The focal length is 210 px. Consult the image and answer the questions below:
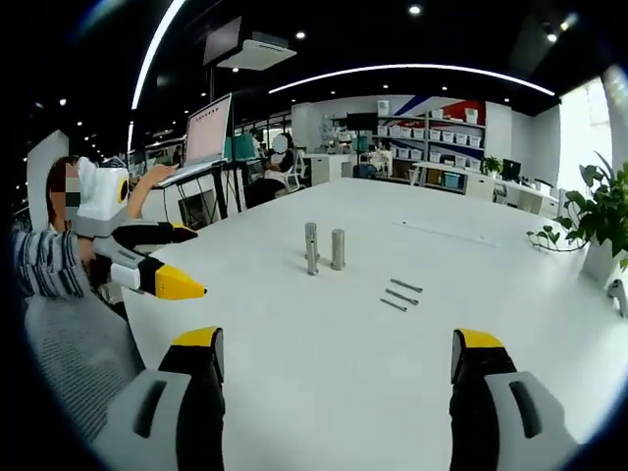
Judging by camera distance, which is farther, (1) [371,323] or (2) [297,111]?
(2) [297,111]

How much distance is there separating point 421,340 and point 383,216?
421 millimetres

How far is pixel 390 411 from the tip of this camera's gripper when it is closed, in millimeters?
102

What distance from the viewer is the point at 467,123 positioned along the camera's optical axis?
140.30 inches

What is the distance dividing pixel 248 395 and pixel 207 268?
10.40 inches

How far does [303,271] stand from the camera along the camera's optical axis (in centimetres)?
33.8

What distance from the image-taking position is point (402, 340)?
20.2 cm

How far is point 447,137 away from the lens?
4.020 m

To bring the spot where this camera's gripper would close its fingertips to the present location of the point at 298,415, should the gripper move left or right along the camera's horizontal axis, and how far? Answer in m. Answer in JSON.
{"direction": "left", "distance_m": 0.027}

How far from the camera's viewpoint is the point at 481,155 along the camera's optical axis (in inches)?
144.76

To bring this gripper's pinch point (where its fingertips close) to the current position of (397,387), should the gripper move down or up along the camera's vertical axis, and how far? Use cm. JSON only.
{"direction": "down", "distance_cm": 7.6}

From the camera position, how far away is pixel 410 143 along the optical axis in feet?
15.201

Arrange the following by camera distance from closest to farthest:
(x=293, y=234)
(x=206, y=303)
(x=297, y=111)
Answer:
(x=206, y=303), (x=293, y=234), (x=297, y=111)

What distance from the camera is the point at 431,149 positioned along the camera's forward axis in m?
4.366

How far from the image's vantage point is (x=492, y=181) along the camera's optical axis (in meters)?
2.034

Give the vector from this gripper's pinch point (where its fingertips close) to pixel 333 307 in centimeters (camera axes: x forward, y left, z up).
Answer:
(13.4, -0.5, -2.5)

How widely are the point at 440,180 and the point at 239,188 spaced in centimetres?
418.1

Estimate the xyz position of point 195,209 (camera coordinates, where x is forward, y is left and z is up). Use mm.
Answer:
(2150, 1578, 371)

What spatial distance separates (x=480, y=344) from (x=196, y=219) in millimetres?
2759

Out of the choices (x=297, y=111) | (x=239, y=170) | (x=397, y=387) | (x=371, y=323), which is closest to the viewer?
(x=397, y=387)

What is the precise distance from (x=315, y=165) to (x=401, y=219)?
130.92 inches

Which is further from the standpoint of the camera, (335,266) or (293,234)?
(293,234)

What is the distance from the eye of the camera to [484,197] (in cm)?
214.9

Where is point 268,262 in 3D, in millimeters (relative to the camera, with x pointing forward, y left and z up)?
(362, 103, -40)

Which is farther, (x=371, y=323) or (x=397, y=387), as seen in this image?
(x=371, y=323)

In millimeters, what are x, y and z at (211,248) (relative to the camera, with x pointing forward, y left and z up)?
(414, 255, -19)
